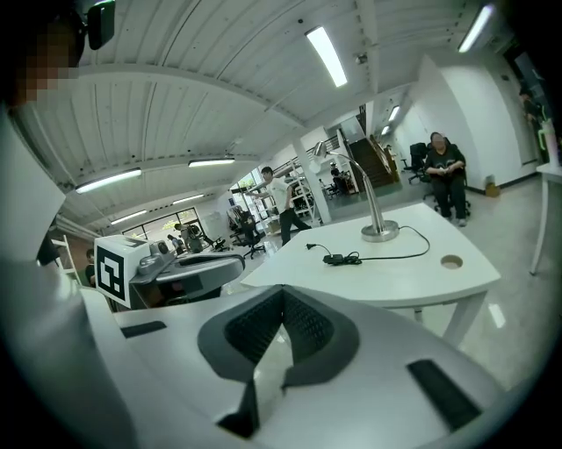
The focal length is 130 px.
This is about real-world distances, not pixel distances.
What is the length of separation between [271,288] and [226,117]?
2909 millimetres

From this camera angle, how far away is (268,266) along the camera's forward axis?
62.7 centimetres

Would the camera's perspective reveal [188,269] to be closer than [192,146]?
Yes

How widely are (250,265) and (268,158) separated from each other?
324.4 cm

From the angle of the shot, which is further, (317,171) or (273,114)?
(273,114)

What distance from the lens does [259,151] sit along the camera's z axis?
12.851 ft

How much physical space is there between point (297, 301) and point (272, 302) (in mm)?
19

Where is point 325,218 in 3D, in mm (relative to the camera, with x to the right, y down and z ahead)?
(1229, -80, 3617)

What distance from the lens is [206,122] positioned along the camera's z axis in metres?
1.885

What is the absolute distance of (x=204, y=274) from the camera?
0.410ft

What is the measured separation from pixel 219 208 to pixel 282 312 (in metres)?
6.020

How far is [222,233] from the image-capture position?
548.6 cm

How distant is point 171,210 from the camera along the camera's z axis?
15.587 ft

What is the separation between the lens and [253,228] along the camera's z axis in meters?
3.269

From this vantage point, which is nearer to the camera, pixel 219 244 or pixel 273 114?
pixel 273 114

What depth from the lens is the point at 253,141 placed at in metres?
3.220

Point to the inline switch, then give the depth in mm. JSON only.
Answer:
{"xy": [338, 258], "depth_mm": 398}

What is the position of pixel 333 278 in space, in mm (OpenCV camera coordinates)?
(153, 168, 361)
